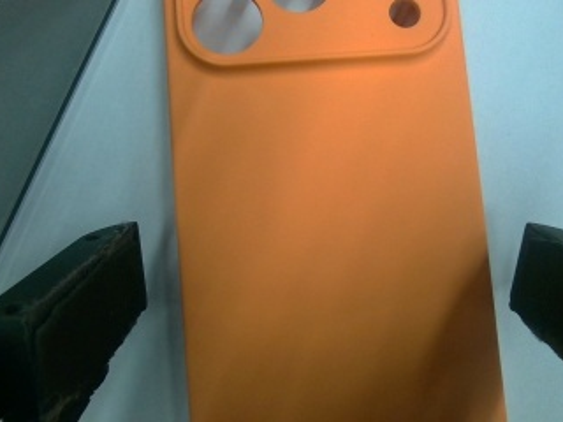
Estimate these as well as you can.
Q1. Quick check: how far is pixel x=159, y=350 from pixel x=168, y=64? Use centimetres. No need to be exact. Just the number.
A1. 7

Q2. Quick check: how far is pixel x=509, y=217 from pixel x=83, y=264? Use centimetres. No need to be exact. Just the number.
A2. 10

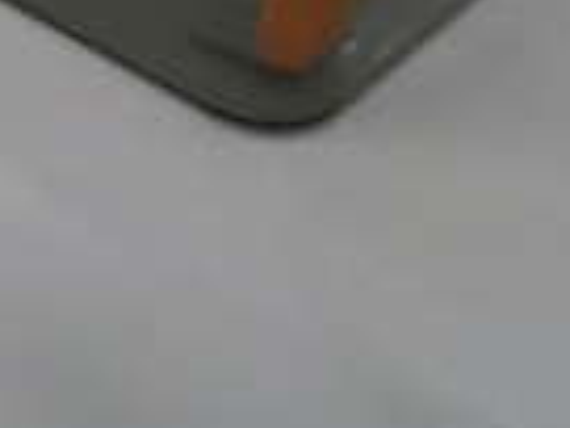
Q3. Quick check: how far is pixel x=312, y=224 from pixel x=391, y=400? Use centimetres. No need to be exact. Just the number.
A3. 4

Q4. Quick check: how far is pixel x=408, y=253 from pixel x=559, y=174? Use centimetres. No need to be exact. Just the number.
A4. 4

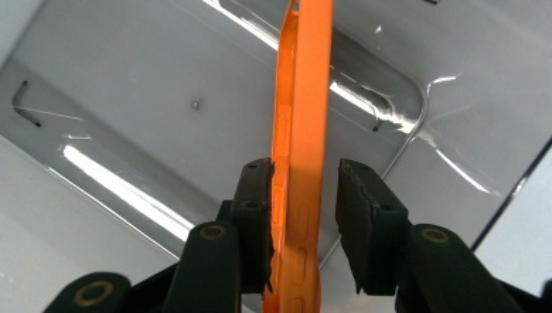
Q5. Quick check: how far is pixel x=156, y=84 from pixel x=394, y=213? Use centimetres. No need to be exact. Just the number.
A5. 16

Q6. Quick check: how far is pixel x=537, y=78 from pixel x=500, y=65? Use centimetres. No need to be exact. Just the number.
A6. 2

